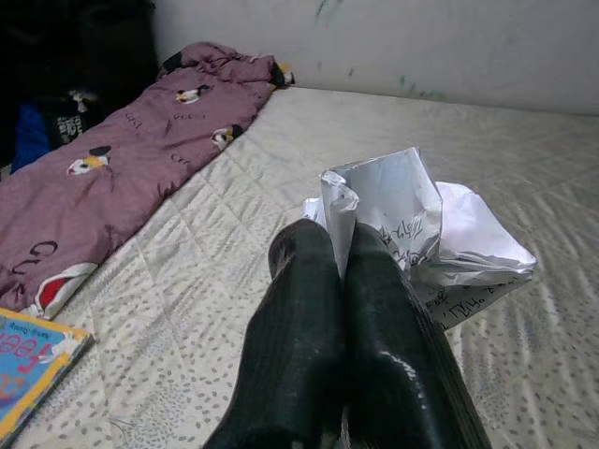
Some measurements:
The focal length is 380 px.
Could you check which is nearer to the camera, pixel (208, 243) or pixel (198, 380)?
Options: pixel (208, 243) | pixel (198, 380)
pixel (198, 380)
So how much further back is pixel (283, 207) than pixel (553, 386), then?
Options: 309 mm | 155 mm | 77 mm
309 mm
What distance is pixel (562, 417) from the camera at?
Options: 442 mm | 303 mm
442 mm
Is pixel (512, 391) more distant from the camera than 960 mm?
Options: Yes | No
No
depth from camera for pixel (169, 383)
Options: 287 mm | 475 mm
475 mm
